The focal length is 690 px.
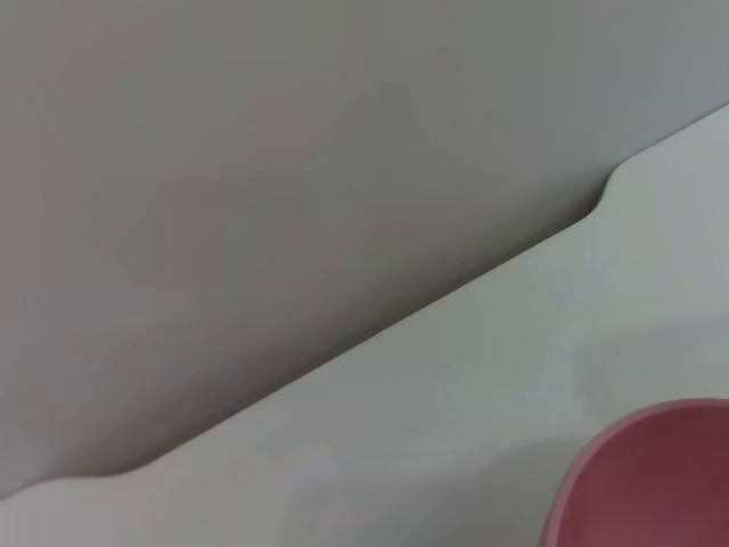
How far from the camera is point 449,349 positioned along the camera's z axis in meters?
0.40

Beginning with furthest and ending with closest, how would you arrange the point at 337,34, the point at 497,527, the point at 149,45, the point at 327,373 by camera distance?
the point at 327,373, the point at 497,527, the point at 337,34, the point at 149,45

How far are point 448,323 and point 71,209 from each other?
0.727 ft

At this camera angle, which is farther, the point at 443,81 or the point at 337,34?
the point at 443,81

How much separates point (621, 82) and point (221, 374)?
0.957 feet

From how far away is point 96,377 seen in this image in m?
0.34

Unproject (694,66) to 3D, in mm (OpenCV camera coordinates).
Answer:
(217, -135, 450)

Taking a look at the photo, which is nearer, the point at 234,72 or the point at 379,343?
the point at 234,72

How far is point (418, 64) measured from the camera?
0.33m

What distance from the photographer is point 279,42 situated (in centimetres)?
27.9

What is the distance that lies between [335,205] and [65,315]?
0.452ft

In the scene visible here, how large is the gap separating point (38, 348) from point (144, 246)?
0.218 ft

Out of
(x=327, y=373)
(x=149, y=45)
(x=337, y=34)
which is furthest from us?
(x=327, y=373)

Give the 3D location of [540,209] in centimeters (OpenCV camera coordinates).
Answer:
(12.2, -4.5, 46.1)

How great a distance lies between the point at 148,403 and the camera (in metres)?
0.38

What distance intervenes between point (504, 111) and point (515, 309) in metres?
0.12

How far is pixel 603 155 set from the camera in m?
0.46

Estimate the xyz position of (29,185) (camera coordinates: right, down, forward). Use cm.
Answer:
(-12.3, -3.4, 26.2)

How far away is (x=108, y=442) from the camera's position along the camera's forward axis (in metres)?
0.38

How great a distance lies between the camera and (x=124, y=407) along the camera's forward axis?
369 millimetres

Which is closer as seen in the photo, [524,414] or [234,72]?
[234,72]

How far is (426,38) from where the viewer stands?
317 millimetres

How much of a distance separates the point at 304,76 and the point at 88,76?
0.09 meters
